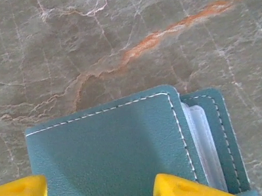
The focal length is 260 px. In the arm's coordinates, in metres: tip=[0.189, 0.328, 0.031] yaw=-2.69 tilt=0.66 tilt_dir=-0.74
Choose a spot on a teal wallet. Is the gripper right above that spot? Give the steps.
Teal wallet: pixel (104, 146)
Going straight down, the gripper lands at: (103, 186)
Gap right in the picture: about 0.000 m
Gap up in the picture: about 0.014 m
Picture right, in the arm's axes = (cos(yaw), sin(yaw)) = (cos(-2.69), sin(-2.69)) = (-0.900, -0.436)
Picture up, in the arm's axes = (-sin(yaw), cos(yaw)) = (0.436, -0.900)
Move = gap right * picture right + gap up * picture up = 0.000 * (-0.900, -0.436) + 0.014 * (0.436, -0.900) = (0.006, -0.013) m
New position = tip + move = (0.189, 0.328) + (0.006, -0.013) = (0.195, 0.315) m
Length of the move = sqrt(0.006^2 + (-0.013)^2) = 0.014 m
Lined up (within 0.02 m)? 0.014 < 0.02, so yes
